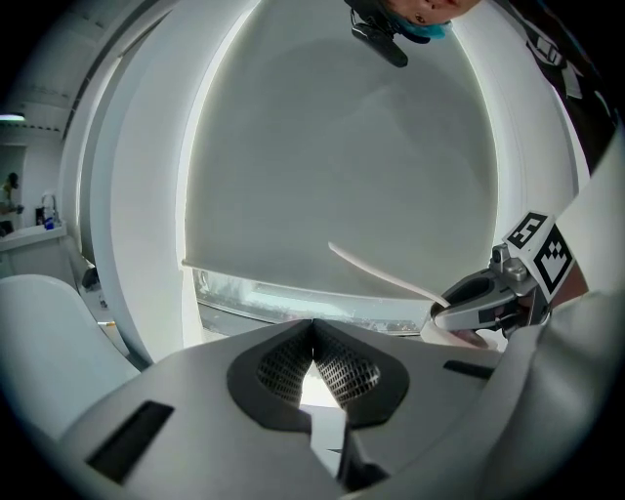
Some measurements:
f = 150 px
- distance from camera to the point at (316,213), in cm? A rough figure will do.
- The camera is 26 cm from the point at (316,213).
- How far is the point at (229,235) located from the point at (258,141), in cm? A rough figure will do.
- Somewhere around 19 cm.
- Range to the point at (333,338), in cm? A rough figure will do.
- Depth: 8 cm.
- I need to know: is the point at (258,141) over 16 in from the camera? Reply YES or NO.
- NO
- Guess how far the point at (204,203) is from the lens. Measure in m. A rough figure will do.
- 0.27 m from the camera.
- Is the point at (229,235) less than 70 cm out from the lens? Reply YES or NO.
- YES
